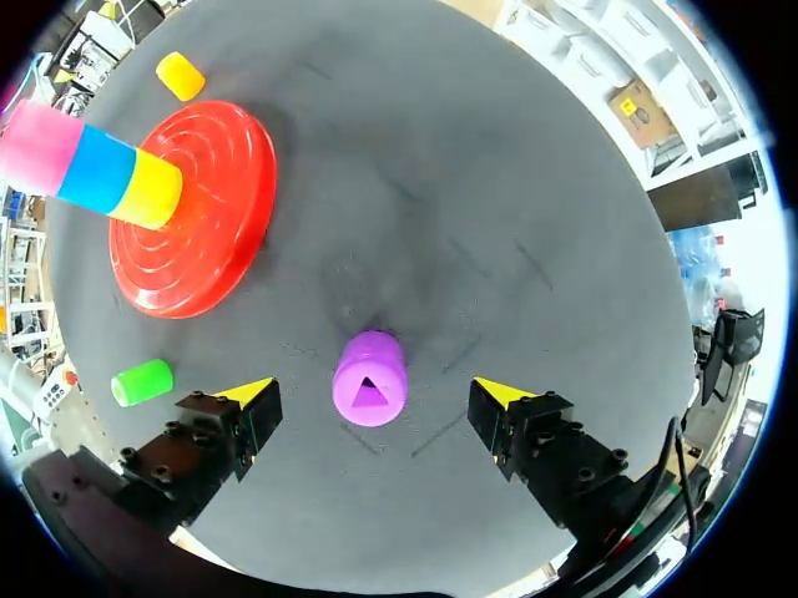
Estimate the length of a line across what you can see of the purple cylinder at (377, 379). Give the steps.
True size ≈ 2.9 cm
Edge pixels: (333, 379), (405, 379)
Apparent size = 405 - 333 = 72 px
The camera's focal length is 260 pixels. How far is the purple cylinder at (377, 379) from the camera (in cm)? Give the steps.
Depth = focal length × true size / apparent size = 260 × 2.9 / 72 = 10.5 cm
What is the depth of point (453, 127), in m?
0.151
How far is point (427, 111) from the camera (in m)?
0.151
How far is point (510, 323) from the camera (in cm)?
15.2
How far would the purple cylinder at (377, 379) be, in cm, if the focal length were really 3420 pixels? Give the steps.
Depth = focal length × true size / apparent size = 3420 × 2.9 / 72 = 137.8 cm
